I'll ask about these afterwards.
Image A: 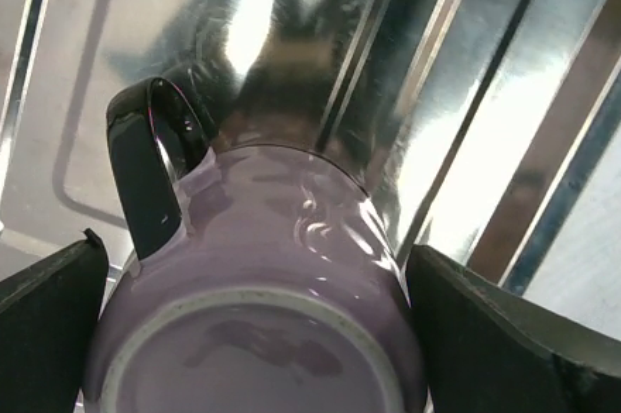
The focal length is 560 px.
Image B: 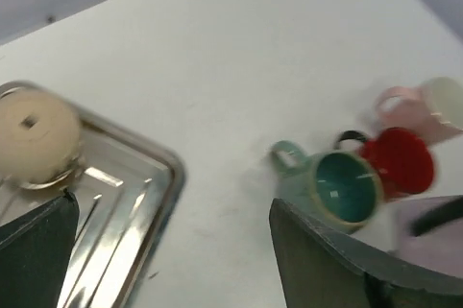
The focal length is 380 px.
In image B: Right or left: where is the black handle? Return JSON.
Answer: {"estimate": "right"}
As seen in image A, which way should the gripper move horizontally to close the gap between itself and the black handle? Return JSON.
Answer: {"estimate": "left"}
